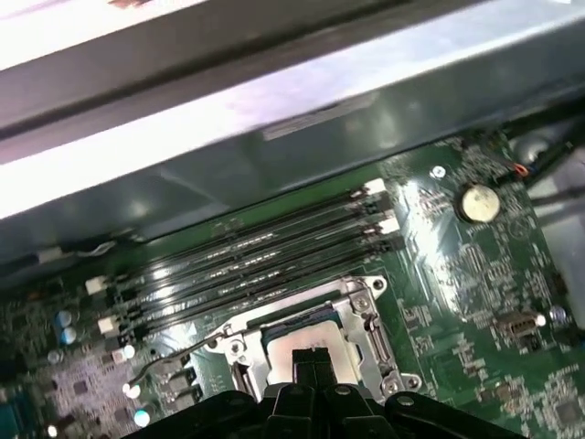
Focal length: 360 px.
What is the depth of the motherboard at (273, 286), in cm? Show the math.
True size ≈ 28.7 cm
Opposite edges: (26, 286), (563, 286)
Size in pixels = 563 − 26 = 537 px
Distance from the camera = focal length × true size ÷ size in pixels = 360 × 28.7 ÷ 537 = 19.2 cm
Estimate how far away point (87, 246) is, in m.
0.167
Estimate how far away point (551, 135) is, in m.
0.215
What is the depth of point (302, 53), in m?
0.048
